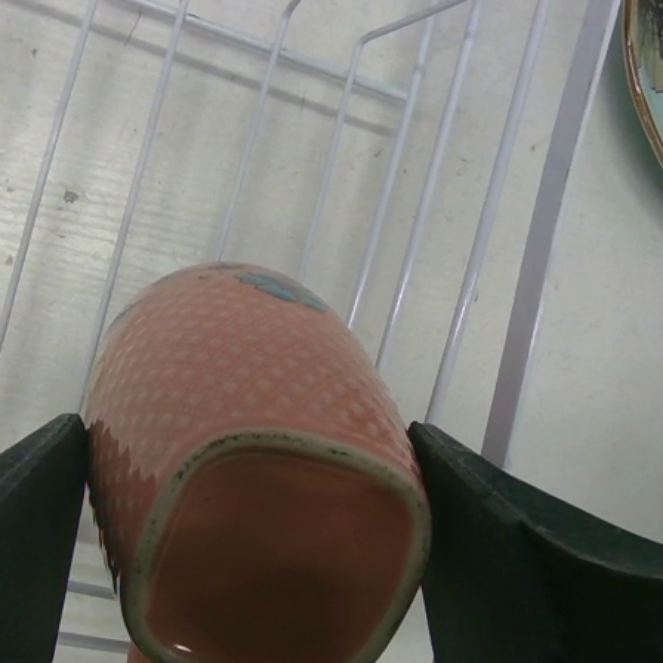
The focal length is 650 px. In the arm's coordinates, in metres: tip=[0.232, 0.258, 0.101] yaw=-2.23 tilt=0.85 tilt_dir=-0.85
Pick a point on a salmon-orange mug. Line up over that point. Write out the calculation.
Salmon-orange mug: at (249, 431)
Where the gripper would land: (245, 432)
Offset right in the picture ≈ -0.008 m
Offset up in the picture ≈ 0.007 m
Picture right, in the arm's axes = (cos(yaw), sin(yaw)) = (cos(-2.23), sin(-2.23)) = (-0.612, -0.790)
Picture up, in the arm's axes = (-sin(yaw), cos(yaw)) = (0.790, -0.612)
Move = offset right * picture right + offset up * picture up = -0.008 * (-0.612, -0.790) + 0.007 * (0.790, -0.612) = (0.010, 0.002) m
Goal = tip + move = (0.232, 0.258) + (0.010, 0.002) = (0.242, 0.260) m
Distance to move = sqrt(0.010^2 + 0.002^2) = 0.010 m
Already lined up (within 0.02 m)? 0.010 < 0.02, so yes
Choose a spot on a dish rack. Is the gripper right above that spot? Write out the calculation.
Dish rack: at (534, 281)
Where the gripper would land: (245, 432)
Offset right in the picture ≈ 0.066 m
Offset up in the picture ≈ 0.034 m
Picture right, in the arm's axes = (cos(yaw), sin(yaw)) = (cos(-2.23), sin(-2.23)) = (-0.612, -0.790)
Picture up, in the arm's axes = (-sin(yaw), cos(yaw)) = (0.790, -0.612)
Move = offset right * picture right + offset up * picture up = 0.066 * (-0.612, -0.790) + 0.034 * (0.790, -0.612) = (-0.014, -0.073) m
Goal = tip + move = (0.232, 0.258) + (-0.014, -0.073) = (0.218, 0.185) m
Distance to move = sqrt((-0.014)^2 + (-0.073)^2) = 0.074 m
Lined up (within 0.02 m)? 0.074 >= 0.02, so no
